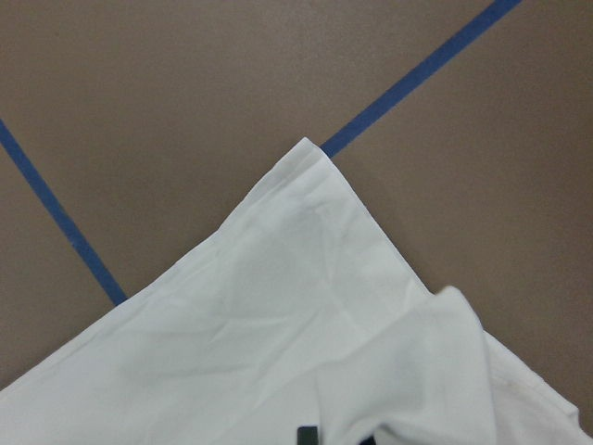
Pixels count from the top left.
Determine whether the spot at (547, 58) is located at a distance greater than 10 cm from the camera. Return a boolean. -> True
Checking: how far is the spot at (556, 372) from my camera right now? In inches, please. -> 9 in or so.
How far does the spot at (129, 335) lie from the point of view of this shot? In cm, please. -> 27 cm.
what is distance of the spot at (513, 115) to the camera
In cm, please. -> The depth is 24 cm.
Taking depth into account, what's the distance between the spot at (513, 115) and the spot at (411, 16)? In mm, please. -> 83 mm or so.
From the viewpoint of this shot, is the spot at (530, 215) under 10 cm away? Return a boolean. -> False
